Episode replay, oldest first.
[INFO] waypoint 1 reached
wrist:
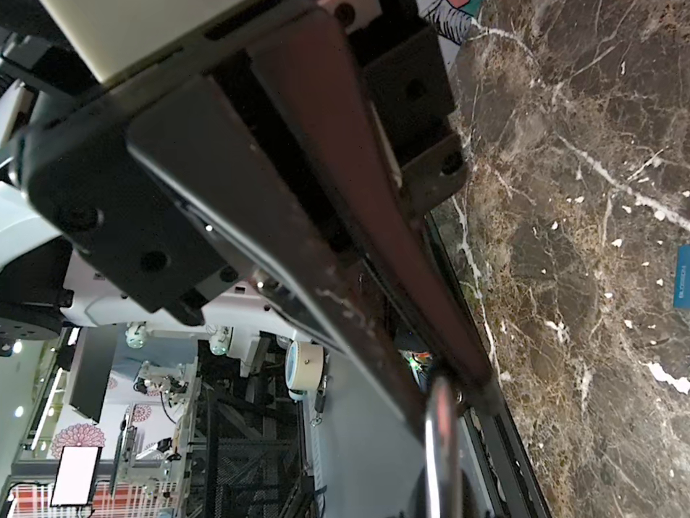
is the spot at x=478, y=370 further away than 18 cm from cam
No
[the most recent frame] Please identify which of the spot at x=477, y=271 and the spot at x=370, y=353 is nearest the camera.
The spot at x=370, y=353
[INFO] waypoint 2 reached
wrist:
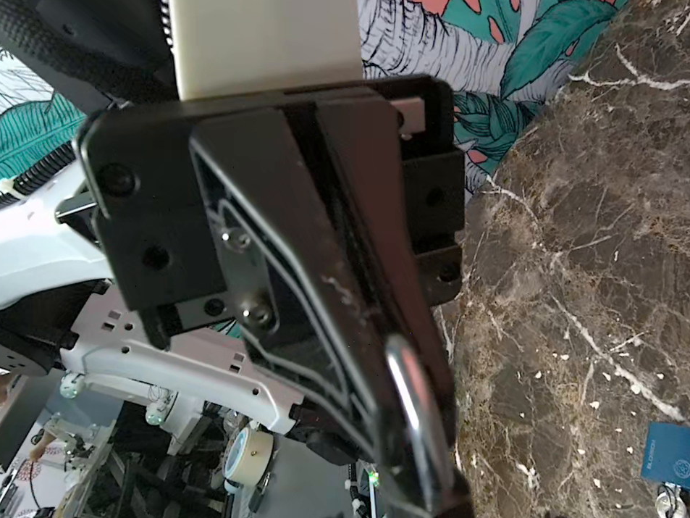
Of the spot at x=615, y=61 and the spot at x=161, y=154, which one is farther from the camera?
The spot at x=615, y=61
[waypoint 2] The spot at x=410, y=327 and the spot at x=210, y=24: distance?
8.8 cm
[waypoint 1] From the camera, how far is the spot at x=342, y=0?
12.3 cm
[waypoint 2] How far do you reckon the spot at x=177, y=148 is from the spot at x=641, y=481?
33.6 cm
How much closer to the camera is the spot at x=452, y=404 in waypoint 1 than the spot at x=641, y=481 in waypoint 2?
22.3 cm
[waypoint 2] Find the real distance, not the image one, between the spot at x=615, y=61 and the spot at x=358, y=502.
56.5 cm
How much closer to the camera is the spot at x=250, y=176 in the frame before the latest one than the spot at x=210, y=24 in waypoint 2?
3.3 cm
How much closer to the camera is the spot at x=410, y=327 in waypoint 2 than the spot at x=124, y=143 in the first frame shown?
2.7 cm
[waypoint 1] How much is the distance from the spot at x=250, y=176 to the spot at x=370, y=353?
3.8 cm
